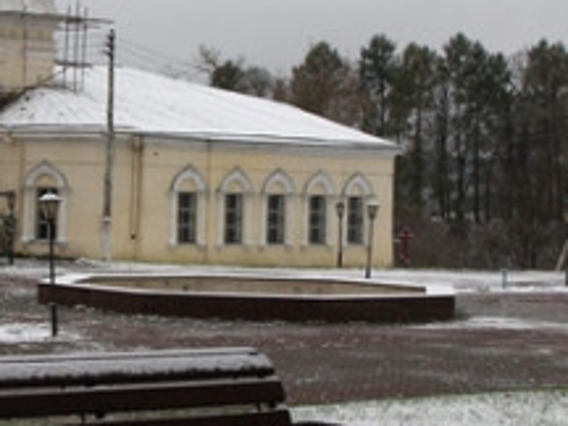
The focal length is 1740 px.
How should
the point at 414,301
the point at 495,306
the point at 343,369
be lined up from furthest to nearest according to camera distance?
the point at 495,306, the point at 414,301, the point at 343,369

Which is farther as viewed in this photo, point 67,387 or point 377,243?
point 377,243

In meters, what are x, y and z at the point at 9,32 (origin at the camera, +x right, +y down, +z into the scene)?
(-8.99, -5.89, 56.45)

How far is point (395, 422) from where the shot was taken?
14180 millimetres

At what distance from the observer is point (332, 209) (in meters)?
58.2

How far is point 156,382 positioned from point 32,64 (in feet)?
165

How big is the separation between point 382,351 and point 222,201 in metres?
31.2

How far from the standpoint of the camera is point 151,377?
8.19 meters

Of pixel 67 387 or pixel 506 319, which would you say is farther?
pixel 506 319

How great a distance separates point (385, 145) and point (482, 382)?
3967cm

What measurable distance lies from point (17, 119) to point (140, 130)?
14.0 ft

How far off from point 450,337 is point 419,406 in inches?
457

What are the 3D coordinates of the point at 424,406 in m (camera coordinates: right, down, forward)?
(1.22, 1.69, 15.54)

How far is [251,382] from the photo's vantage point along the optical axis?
8.51m

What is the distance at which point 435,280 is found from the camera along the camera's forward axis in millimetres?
47118

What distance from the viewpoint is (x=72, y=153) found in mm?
52277

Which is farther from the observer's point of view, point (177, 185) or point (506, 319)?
point (177, 185)

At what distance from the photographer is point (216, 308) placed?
28584 mm

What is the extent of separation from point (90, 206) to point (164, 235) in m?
2.60

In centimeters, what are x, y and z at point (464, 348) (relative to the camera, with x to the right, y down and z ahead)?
(253, 190, 2509)

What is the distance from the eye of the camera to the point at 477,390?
1884cm

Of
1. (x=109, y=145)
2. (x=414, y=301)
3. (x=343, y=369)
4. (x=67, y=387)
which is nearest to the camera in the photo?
(x=67, y=387)

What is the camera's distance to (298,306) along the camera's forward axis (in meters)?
28.6
